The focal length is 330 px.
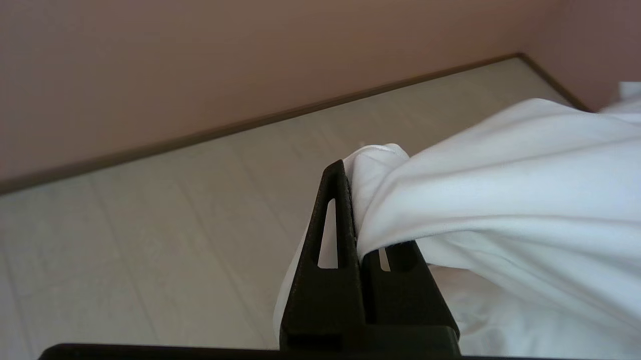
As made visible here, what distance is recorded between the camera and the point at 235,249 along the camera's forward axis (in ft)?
2.827

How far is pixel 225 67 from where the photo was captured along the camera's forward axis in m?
0.825

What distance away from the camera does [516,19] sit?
1.524 meters

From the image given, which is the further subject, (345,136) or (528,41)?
(528,41)

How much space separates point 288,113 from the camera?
1.136 meters

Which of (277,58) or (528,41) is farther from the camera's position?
(528,41)

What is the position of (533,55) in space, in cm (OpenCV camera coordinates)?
(137.8, -82.7, 208.4)

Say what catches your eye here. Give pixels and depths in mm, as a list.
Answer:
- pale floor (150, 240): 804 mm
- wall (201, 60): 767 mm

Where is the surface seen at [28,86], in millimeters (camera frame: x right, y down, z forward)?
(-546, -183, 608)

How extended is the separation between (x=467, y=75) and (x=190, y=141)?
1465mm

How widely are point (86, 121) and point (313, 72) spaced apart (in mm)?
630

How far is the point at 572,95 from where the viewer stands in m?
2.046

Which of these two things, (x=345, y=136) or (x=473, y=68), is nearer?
(x=345, y=136)

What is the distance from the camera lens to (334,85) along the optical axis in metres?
1.159

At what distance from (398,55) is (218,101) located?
70.8 centimetres

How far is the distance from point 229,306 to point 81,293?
31.5cm

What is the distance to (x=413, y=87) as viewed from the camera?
4.970 ft

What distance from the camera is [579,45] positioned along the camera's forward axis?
193.2 centimetres
